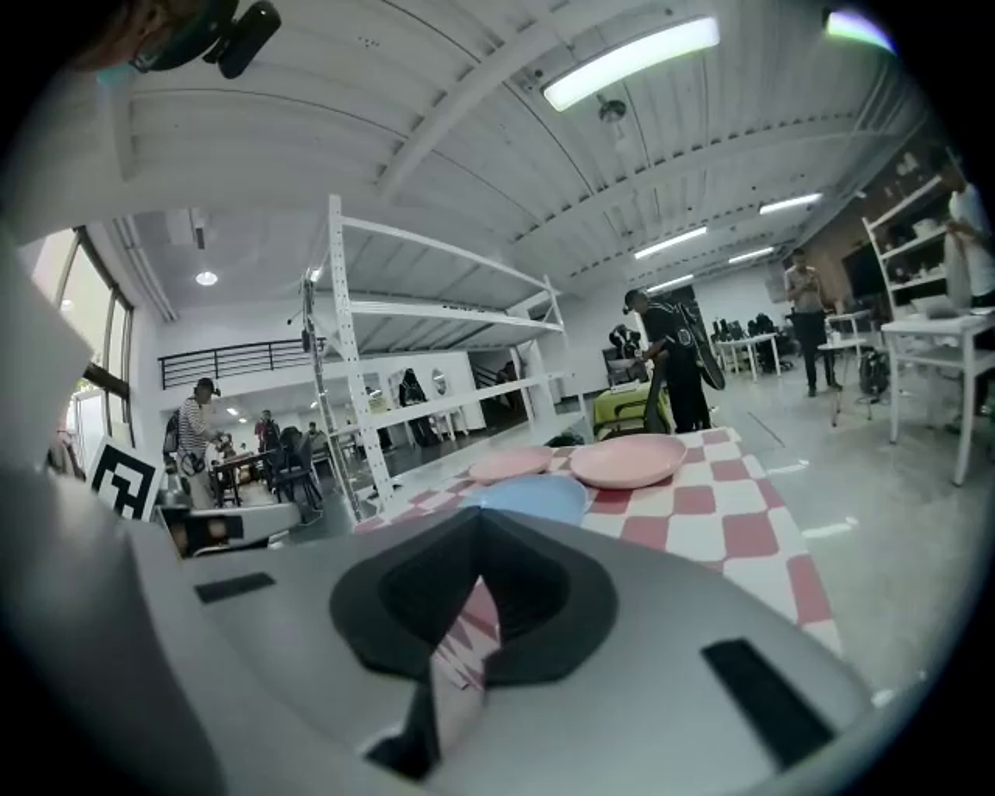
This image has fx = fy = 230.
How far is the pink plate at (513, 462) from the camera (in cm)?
68.2
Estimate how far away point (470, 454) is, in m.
1.480
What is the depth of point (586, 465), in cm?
50.9
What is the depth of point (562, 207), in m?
2.229
